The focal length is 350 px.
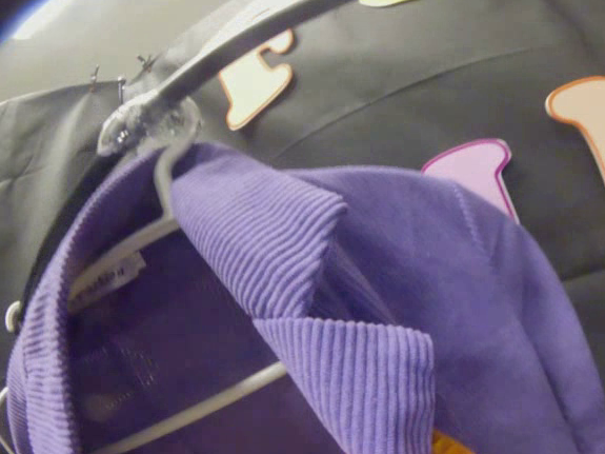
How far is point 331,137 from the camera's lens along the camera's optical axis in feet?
1.66

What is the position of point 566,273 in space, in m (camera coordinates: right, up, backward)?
(0.344, -0.056, -0.343)

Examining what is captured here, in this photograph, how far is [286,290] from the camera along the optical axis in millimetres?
96

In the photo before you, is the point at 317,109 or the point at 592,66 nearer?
the point at 592,66

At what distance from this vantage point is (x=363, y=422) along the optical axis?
78 mm

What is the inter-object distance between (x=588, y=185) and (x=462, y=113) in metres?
0.20

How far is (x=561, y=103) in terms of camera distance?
1.008 ft

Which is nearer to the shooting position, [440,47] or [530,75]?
[530,75]

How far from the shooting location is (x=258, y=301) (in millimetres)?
99

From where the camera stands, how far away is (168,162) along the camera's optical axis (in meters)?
0.15

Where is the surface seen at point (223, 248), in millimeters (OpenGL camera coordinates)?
(-27, -7, -111)

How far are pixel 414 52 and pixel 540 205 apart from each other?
317 mm

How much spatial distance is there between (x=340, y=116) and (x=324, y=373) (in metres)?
0.48

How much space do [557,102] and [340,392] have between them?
1.447 feet

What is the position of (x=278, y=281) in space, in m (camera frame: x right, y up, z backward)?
(-0.007, -0.018, -0.097)

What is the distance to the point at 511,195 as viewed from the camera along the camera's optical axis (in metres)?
0.38

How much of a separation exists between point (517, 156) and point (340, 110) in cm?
26.8

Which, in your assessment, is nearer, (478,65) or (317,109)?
(478,65)

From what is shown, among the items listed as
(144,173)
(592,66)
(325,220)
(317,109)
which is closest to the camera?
(325,220)

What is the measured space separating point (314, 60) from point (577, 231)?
0.50 m

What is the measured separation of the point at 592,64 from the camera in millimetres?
290

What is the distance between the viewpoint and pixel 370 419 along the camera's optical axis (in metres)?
0.08

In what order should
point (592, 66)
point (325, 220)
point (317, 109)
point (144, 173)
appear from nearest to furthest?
1. point (325, 220)
2. point (144, 173)
3. point (592, 66)
4. point (317, 109)
